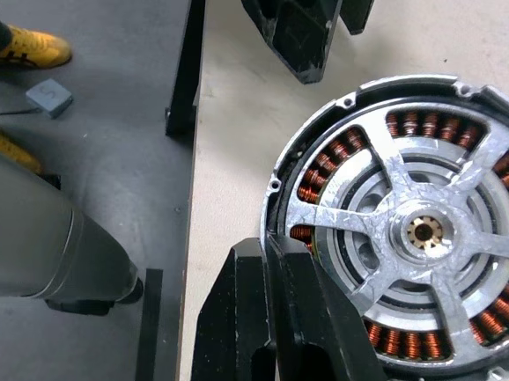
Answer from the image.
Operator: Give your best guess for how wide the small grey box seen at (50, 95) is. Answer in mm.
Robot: It's about 88 mm across.
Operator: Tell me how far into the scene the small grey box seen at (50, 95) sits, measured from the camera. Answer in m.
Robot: The depth is 0.816 m.
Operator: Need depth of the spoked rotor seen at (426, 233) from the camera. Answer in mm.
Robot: Roughly 100 mm from the viewpoint.
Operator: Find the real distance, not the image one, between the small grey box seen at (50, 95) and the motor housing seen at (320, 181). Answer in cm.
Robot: The distance is about 87.4 cm.
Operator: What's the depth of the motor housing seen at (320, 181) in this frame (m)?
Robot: Looks like 0.110 m.
